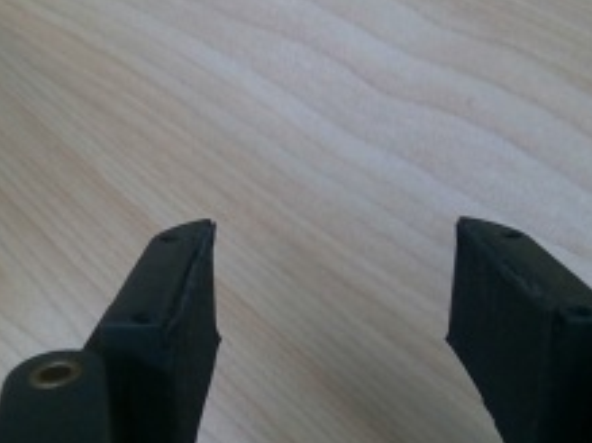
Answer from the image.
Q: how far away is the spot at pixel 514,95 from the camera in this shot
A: 164 mm
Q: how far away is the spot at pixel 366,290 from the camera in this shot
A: 151 mm
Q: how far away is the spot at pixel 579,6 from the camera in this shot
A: 170 mm
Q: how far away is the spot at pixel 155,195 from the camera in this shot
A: 164 mm
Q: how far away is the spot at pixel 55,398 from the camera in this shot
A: 63 mm
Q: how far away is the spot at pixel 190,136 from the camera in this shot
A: 169 mm
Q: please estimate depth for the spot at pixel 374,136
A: 164 mm
